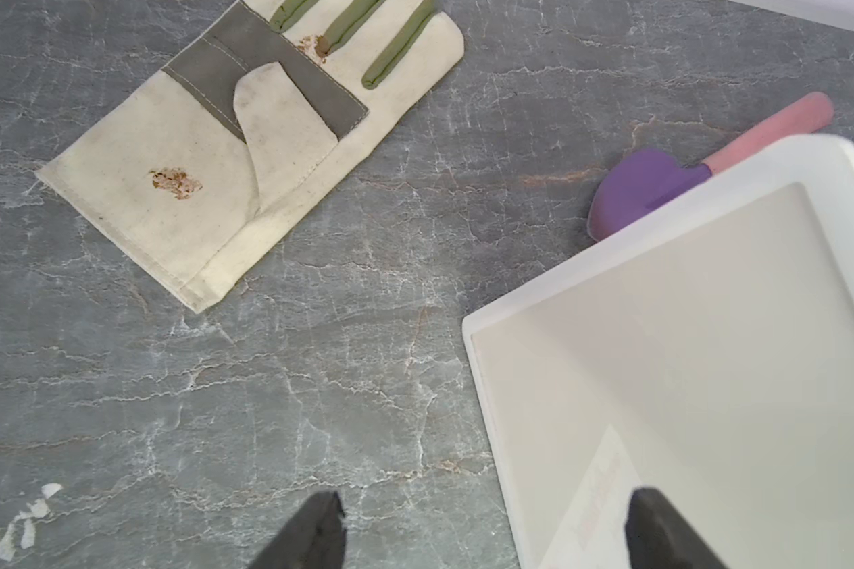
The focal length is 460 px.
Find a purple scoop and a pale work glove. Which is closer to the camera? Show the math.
Purple scoop: at (648, 180), depth ≈ 33.0 cm
Pale work glove: at (202, 169), depth ≈ 28.9 cm
Depths: 28.9 < 33.0
Closer: pale work glove
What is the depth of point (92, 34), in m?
0.30
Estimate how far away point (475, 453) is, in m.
0.28
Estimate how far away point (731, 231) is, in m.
0.13
